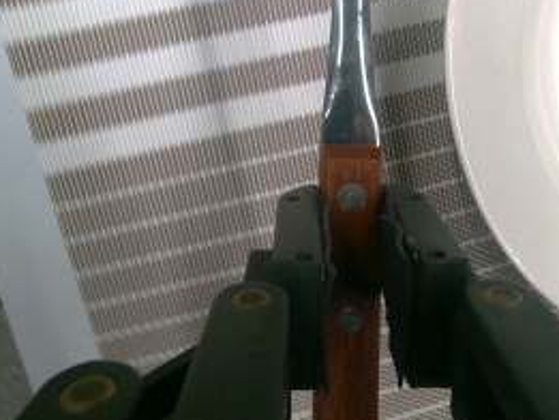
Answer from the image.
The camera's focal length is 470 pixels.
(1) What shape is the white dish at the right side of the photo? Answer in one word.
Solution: Round
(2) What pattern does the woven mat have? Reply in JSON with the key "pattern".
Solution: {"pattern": "striped"}
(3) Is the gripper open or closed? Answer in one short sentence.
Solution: The gripper is closed on a handle.
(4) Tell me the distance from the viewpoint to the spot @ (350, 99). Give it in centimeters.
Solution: About 9.5 cm
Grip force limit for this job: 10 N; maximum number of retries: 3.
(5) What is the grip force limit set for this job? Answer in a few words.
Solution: 10 N
